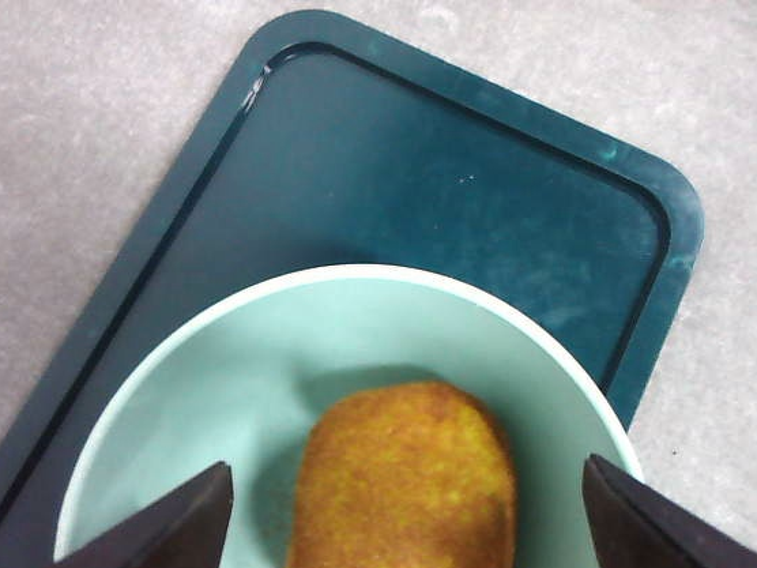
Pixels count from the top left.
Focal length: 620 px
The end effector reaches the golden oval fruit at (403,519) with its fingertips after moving 0 centimetres left, 2 centimetres down and 1 centimetre forward.
